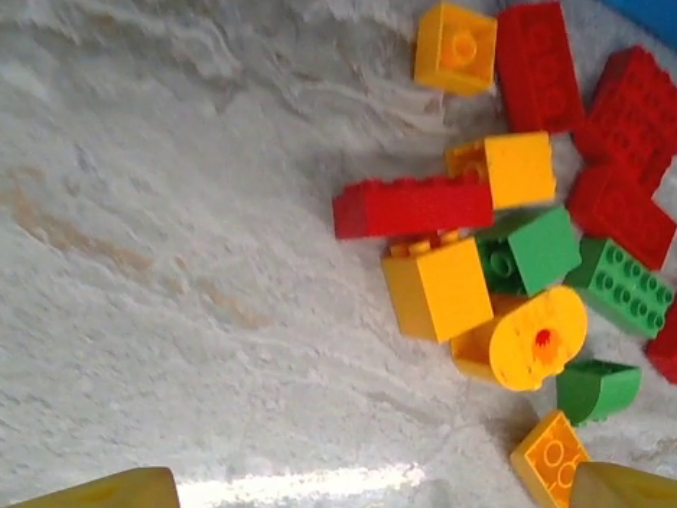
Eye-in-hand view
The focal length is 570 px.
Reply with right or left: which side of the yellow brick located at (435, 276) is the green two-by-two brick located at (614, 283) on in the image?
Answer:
right
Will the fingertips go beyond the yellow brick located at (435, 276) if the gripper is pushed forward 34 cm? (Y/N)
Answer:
Y
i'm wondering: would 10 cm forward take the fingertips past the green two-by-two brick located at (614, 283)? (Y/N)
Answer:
N
